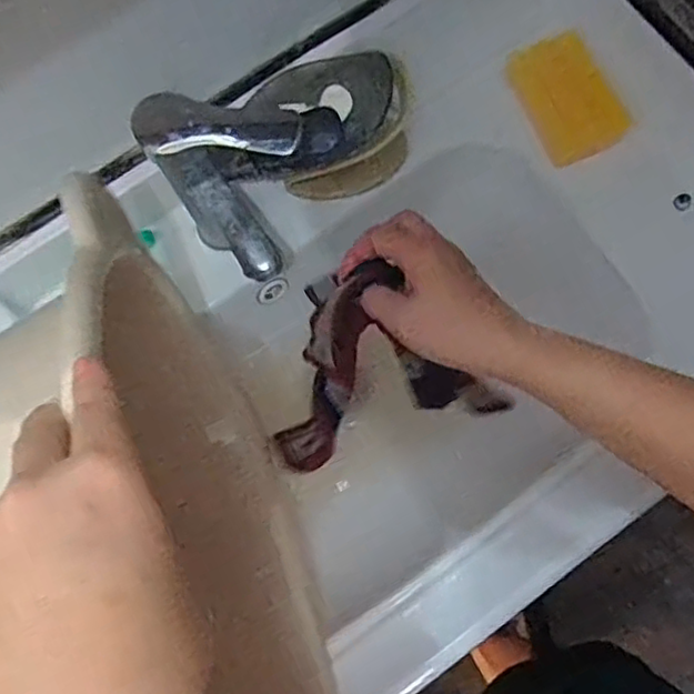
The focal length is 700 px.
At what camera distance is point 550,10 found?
648 mm

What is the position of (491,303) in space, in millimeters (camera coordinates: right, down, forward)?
(90, -27, 434)

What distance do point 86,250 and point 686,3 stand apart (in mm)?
561

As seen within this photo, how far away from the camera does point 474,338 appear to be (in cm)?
43.1

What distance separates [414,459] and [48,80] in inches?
15.83

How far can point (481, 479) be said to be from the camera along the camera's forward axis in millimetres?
602

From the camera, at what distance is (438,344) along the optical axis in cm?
44.3

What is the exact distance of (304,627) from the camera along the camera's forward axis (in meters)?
0.529

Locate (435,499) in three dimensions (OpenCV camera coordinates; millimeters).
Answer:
(78, 133, 605)

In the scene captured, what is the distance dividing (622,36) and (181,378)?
0.486 metres

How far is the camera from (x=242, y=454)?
22.04 inches

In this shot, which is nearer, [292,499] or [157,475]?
[157,475]

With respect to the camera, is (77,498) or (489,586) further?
(489,586)

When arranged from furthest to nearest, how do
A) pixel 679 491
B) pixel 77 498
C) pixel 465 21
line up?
pixel 465 21
pixel 679 491
pixel 77 498

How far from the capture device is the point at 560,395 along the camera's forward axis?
0.412 m

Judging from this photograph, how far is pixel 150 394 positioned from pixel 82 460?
30.4 centimetres

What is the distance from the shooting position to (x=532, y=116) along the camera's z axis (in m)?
0.620

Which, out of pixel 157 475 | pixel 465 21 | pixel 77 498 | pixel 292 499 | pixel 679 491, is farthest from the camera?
pixel 465 21

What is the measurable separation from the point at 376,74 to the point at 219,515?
360 millimetres

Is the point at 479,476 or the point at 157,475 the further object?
the point at 479,476

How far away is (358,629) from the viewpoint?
1.759ft

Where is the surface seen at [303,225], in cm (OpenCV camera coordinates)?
(-3.8, -10.8, 63.2)

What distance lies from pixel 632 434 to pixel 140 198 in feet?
1.458
